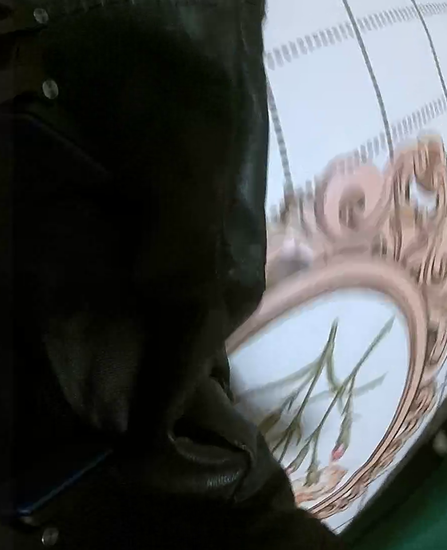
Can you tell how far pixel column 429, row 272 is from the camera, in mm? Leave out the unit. 163
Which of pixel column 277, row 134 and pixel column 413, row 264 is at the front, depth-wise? pixel column 277, row 134
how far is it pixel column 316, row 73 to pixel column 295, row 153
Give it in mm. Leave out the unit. 48
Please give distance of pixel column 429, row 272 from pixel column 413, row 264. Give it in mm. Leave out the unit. 17
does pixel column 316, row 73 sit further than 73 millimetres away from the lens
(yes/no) Yes.
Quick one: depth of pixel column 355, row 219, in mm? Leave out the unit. 148
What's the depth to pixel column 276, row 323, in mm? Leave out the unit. 153
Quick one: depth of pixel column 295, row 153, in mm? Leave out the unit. 136
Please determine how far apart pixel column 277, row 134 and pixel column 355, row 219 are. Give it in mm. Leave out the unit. 58
